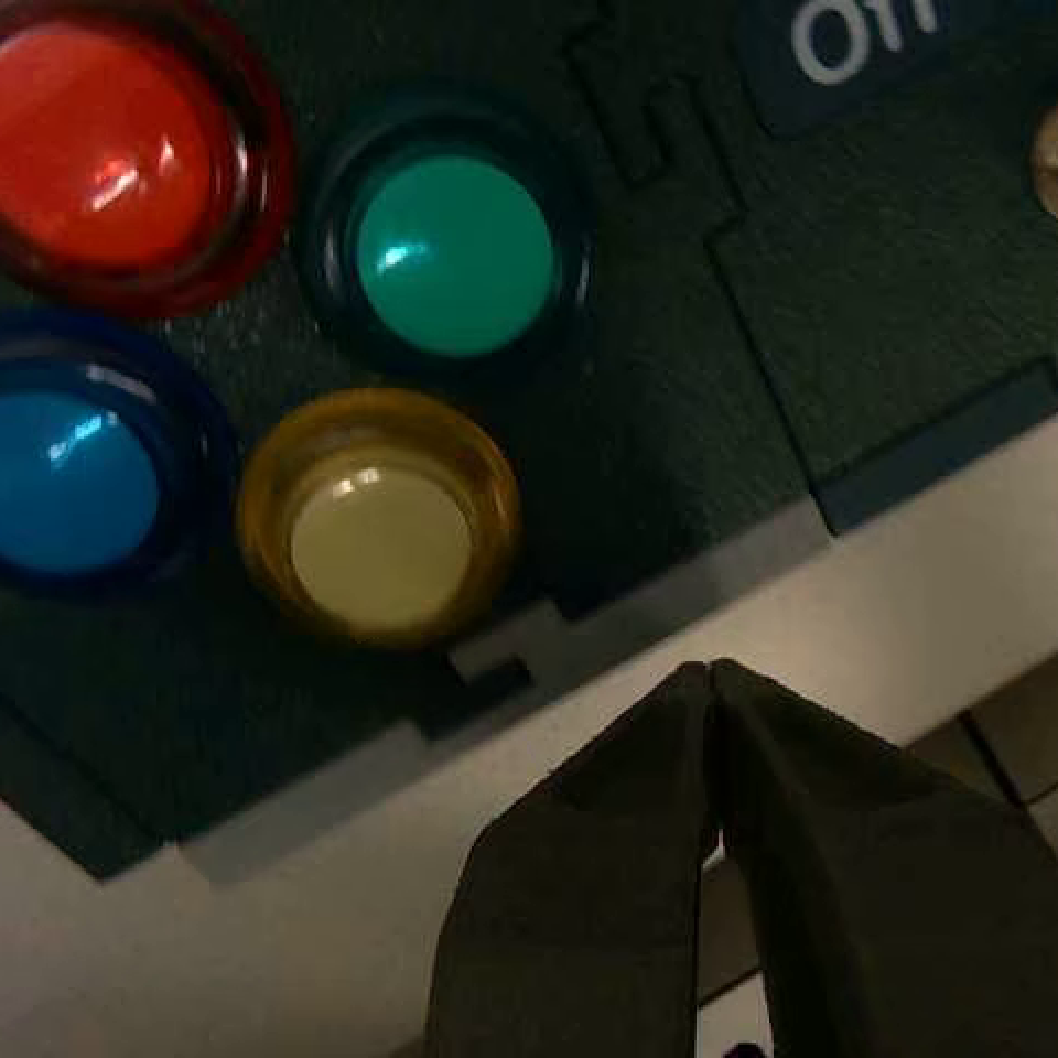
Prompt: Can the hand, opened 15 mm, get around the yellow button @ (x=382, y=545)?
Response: Nope.

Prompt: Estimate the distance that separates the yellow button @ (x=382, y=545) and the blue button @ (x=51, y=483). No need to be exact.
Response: Approx. 34 mm.

